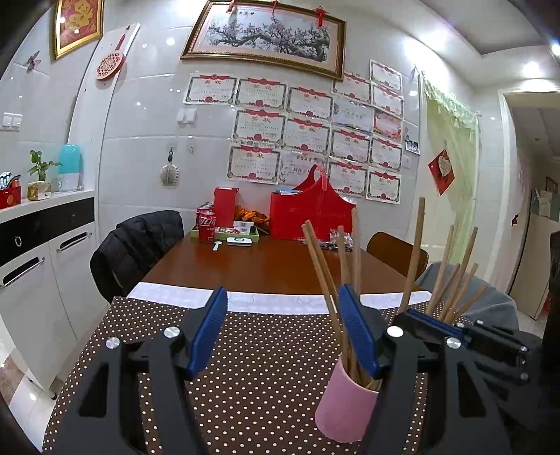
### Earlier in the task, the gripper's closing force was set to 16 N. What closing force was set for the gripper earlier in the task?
16 N

### the pink cup @ 347,410 vs the black jacket @ 137,245, which is further away
Answer in a sentence.
Ranking the pink cup @ 347,410 and the black jacket @ 137,245 by depth, the farther comes out as the black jacket.

### How far back from the lens is the brown chair @ 389,249? Answer in a sentence.
The camera is separated from the brown chair @ 389,249 by 1.031 m.

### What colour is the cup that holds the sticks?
Pink

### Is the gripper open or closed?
The gripper is open.

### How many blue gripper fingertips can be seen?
Two blue gripper fingertips can be seen.

